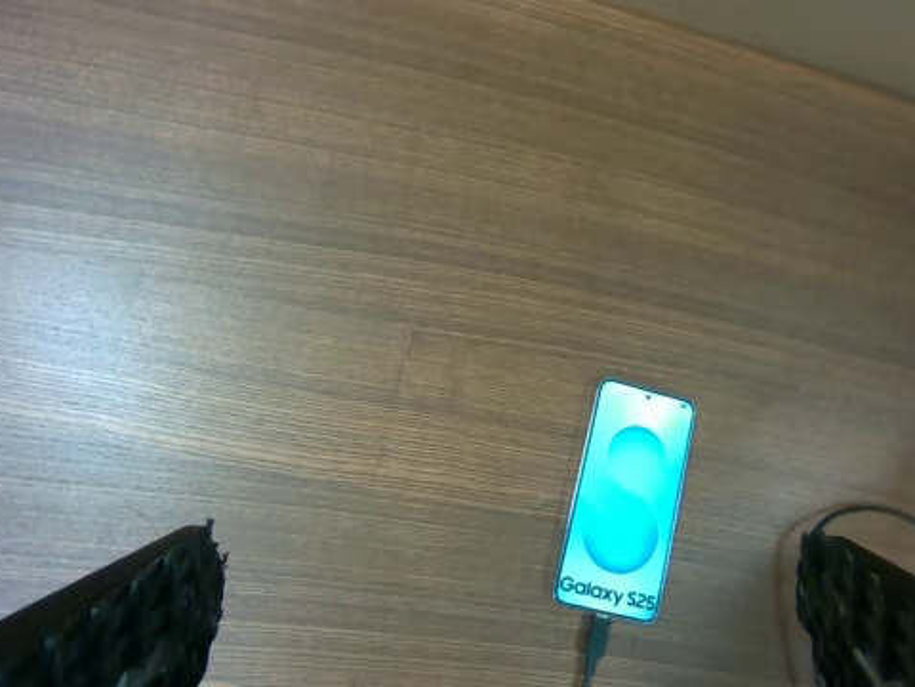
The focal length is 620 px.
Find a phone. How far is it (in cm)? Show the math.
Location: (641, 426)
Endpoints: (604, 611), (649, 389)
Span in the image = sqrt((649 - 604)^2 + (611 - 389)^2) = 227 px
Real span ≈ 14.6 cm
Distance from the camera = focal length * real span / span in the image = 620 * 14.6 / 227 = 39.9 cm
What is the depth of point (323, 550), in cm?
36.8
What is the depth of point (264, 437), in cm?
37.3
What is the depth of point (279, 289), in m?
0.392
